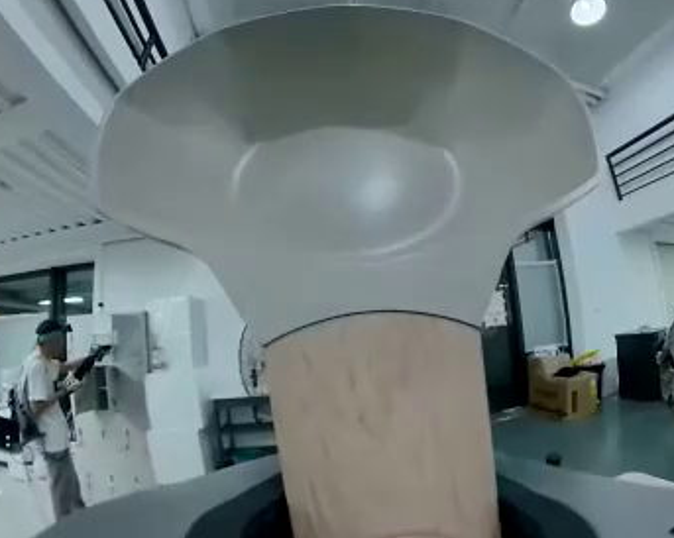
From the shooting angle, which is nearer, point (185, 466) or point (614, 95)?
point (185, 466)

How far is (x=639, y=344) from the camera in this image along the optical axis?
8.578ft

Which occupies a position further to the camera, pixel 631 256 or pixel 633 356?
pixel 631 256

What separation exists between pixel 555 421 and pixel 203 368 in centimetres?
401.4

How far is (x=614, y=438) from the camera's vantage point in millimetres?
1798

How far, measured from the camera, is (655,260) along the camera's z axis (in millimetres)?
3791

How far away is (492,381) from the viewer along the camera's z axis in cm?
354.4

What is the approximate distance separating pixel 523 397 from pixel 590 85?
20.661ft

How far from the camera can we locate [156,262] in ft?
10.623

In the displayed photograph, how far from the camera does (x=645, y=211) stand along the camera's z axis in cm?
329.5

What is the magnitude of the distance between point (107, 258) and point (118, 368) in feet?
4.583

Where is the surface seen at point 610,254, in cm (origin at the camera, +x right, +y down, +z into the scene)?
(448.7, -34.4, 370.4)

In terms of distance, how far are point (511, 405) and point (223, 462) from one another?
12.384ft

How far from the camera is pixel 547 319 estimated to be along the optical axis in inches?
149.26

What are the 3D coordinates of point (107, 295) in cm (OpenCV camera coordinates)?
(-270.3, 26.0, 310.7)

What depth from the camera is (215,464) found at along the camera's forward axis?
2562mm

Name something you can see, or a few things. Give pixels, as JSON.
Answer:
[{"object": "handle", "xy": [382, 429]}]

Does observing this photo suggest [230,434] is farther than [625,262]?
No
